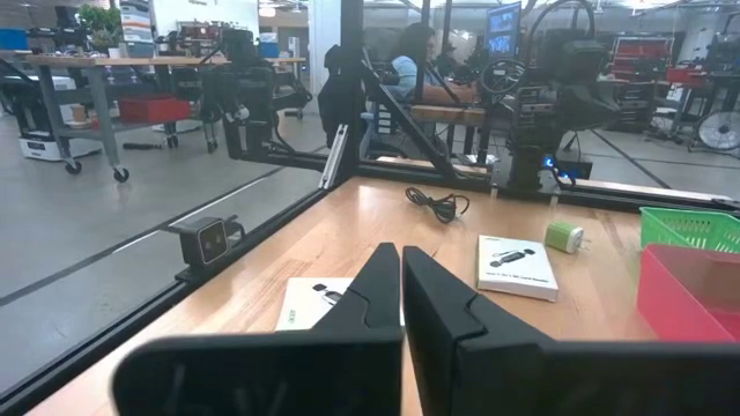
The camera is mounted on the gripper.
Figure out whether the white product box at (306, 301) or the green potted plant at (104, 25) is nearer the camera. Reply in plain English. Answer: The closer one is the white product box.
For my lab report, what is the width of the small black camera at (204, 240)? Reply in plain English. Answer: I'd say 5 cm.
